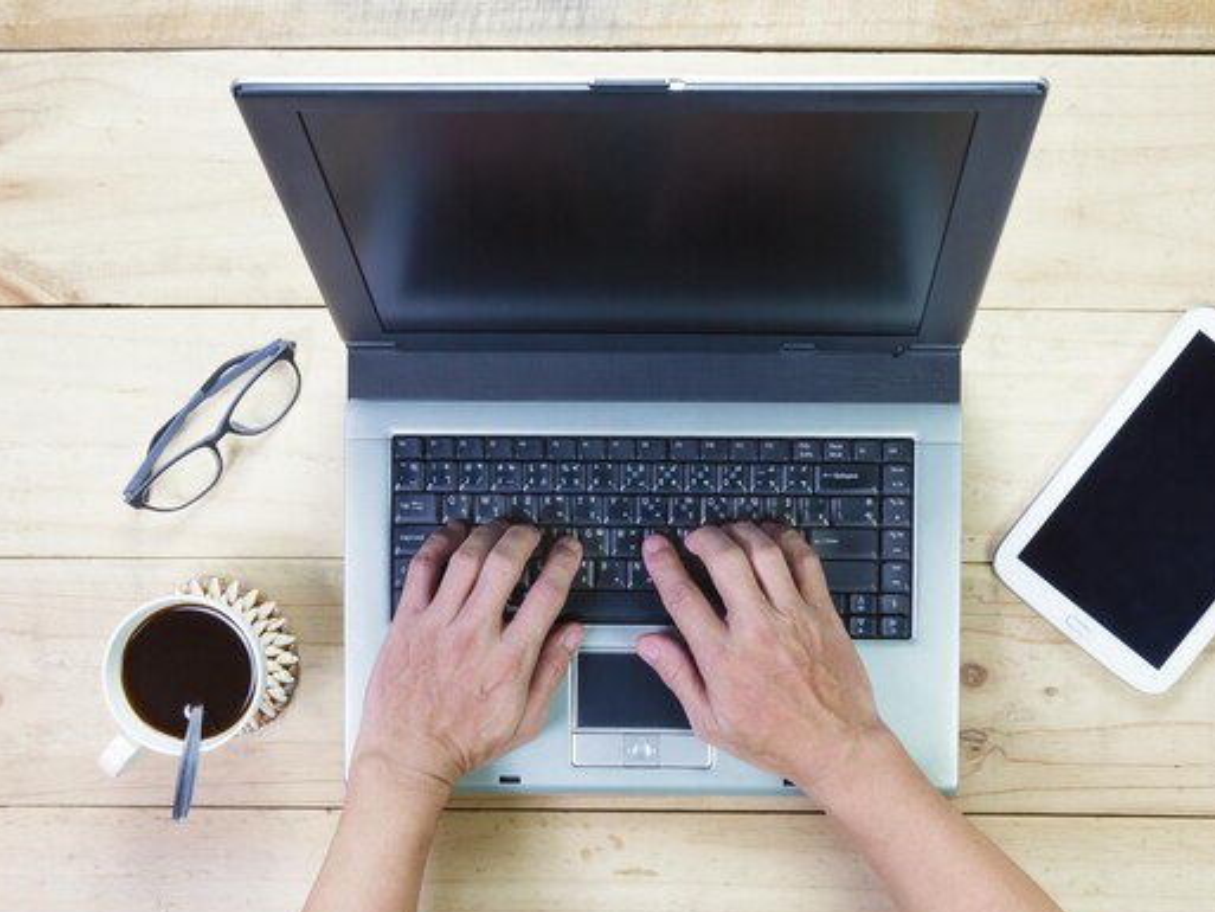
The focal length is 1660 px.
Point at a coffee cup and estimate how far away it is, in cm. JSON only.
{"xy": [181, 676], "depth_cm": 86.0}
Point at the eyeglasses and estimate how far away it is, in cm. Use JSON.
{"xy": [242, 418], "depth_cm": 91.5}
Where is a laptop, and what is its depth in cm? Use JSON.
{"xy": [654, 358], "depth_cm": 86.7}
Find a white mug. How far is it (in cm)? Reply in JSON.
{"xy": [124, 707], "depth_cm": 84.4}
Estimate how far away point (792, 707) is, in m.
0.841
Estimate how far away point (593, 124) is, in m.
0.702
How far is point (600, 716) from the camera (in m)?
0.872
